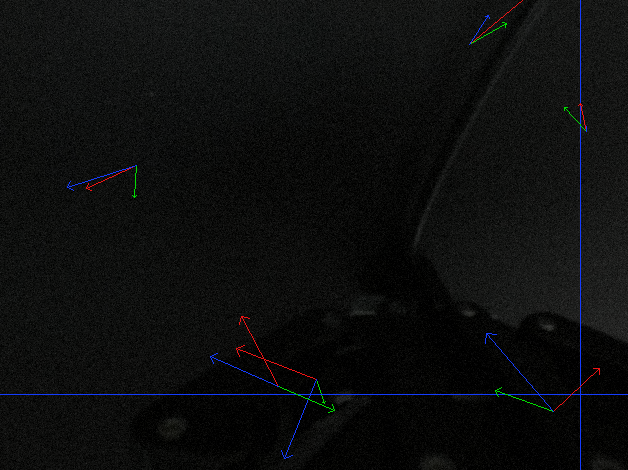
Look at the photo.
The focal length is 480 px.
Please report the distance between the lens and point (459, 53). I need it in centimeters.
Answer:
14.1 cm.
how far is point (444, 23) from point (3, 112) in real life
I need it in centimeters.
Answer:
13.4 cm.
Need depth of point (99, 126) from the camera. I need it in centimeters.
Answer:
14.9 cm.
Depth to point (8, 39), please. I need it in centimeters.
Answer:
13.7 cm.
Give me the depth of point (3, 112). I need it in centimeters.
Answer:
14.7 cm.
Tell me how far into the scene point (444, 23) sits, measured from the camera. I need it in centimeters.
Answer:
13.7 cm.
